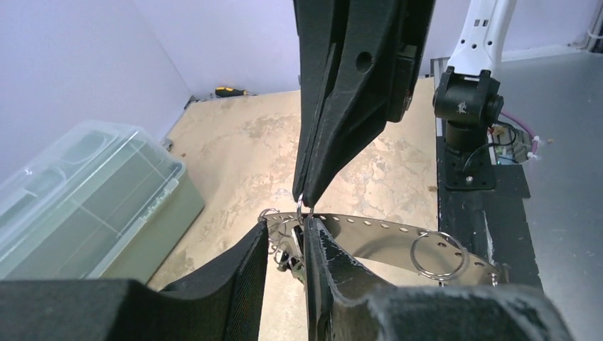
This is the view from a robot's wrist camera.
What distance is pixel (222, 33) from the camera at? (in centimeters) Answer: Looking through the camera, pixel (222, 33) is about 81.4 cm away.
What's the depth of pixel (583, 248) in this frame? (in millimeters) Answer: The distance between the lens and pixel (583, 248) is 374 mm.
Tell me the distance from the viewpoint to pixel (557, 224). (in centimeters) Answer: Seen from the camera, pixel (557, 224) lies at a depth of 40.1 cm.
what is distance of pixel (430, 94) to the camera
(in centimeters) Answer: In this image, the depth of pixel (430, 94) is roughly 66.1 cm.
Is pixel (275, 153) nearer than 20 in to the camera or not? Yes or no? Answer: No.
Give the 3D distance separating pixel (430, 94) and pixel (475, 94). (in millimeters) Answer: Taking depth into account, pixel (430, 94) and pixel (475, 94) are 260 mm apart.
